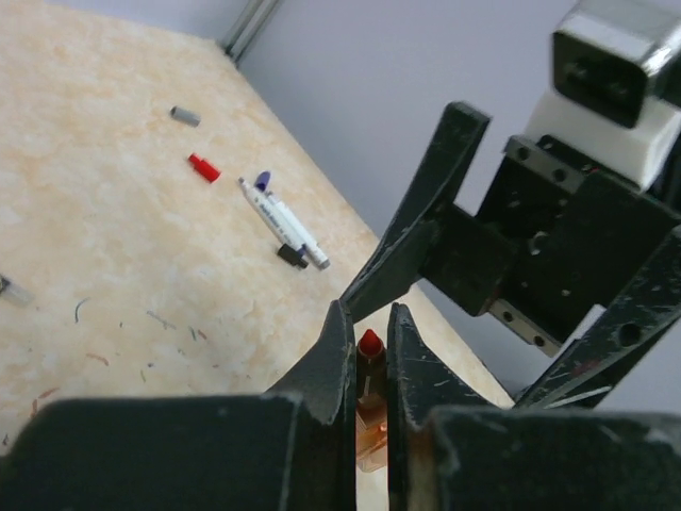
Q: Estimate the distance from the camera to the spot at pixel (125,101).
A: around 48.3 cm
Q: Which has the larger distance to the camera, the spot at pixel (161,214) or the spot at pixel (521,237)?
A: the spot at pixel (161,214)
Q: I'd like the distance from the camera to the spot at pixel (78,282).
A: around 32.9 cm
